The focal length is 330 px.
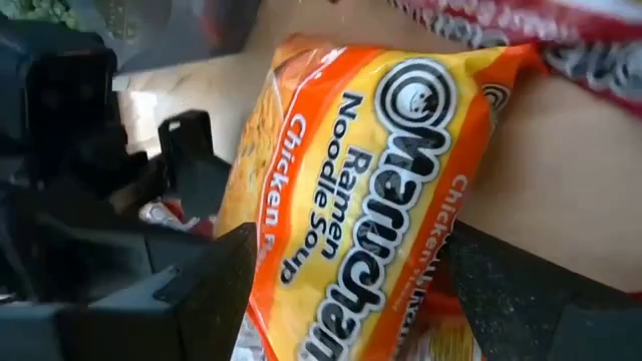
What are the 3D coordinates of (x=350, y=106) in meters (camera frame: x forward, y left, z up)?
(0.100, -0.009, 0.023)

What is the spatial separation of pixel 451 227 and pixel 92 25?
0.987 feet

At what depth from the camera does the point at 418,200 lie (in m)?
0.087

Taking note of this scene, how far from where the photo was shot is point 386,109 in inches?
3.64

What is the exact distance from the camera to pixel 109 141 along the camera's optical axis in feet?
0.583

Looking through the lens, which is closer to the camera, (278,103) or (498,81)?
(498,81)

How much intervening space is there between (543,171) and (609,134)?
0.063ft

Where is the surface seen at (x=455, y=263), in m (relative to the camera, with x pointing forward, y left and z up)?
(0.097, -0.040, -0.025)

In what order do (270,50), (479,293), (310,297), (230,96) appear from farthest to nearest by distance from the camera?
1. (230,96)
2. (270,50)
3. (310,297)
4. (479,293)

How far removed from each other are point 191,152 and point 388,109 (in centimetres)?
14.0

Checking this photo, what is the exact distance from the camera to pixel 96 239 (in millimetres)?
126

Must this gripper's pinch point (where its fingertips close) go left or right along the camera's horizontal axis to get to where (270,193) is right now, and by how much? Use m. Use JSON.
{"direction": "left", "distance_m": 0.029}

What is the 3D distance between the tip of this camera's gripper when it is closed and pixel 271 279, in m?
0.034

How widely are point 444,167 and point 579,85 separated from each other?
50 millimetres

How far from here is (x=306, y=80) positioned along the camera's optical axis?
11.6 cm

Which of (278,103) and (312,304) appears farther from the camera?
(278,103)

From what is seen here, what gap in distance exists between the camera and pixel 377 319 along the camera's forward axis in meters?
0.094

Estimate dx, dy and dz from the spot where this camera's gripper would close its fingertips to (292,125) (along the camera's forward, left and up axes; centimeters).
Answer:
(0.7, 2.1, 3.8)

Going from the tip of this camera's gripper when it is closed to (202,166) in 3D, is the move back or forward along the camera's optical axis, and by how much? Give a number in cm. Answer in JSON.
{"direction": "forward", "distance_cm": 8.2}

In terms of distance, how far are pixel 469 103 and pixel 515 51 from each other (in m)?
0.024

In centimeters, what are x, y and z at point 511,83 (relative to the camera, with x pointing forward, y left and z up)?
(9.2, -5.4, 2.7)

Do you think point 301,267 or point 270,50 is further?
point 270,50

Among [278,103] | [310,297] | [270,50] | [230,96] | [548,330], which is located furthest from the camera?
[230,96]

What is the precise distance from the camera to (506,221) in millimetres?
113

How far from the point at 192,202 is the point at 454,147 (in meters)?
0.168

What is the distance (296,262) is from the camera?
0.109m

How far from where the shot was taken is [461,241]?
93 mm
